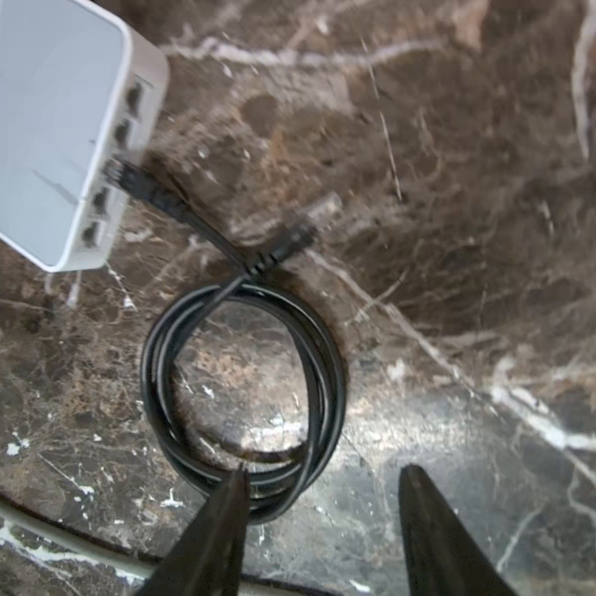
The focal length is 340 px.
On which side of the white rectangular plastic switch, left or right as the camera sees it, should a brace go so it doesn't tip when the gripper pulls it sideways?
right
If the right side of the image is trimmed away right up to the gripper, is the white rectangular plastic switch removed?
no
